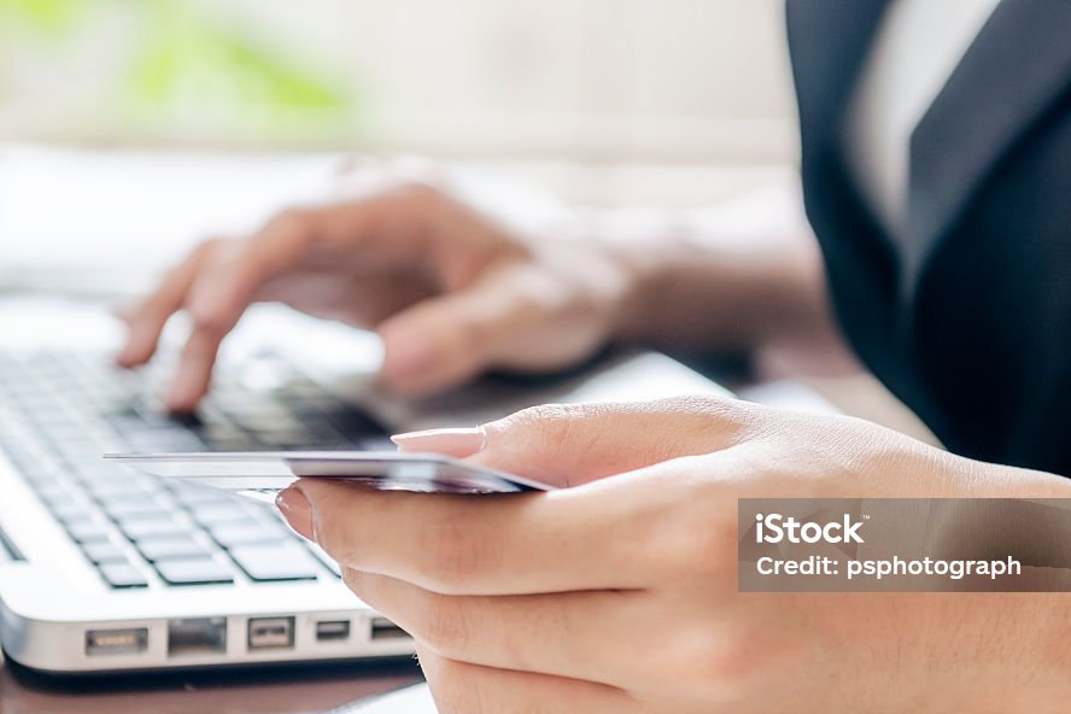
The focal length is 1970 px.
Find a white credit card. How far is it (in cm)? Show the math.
Location: (326, 466)
Edge pixels: (104, 458), (549, 489)
Size in the image = √((549 - 104)² + (489 - 458)²) = 446 px
Real size ≈ 7.9 cm
Distance = focal length · real size / size in the image = 1970 · 7.9 / 446 = 34.9 cm
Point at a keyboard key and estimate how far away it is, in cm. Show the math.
Location: (274, 562)
Edge pixels: (232, 556), (316, 568)
Size in the image = √((316 - 232)² + (568 - 556)²) = 85 px
Real size ≈ 1.9 cm
Distance = focal length · real size / size in the image = 1970 · 1.9 / 85 = 44.0 cm
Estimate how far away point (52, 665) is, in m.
0.410
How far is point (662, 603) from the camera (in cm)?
36.3
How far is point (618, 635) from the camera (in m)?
0.363
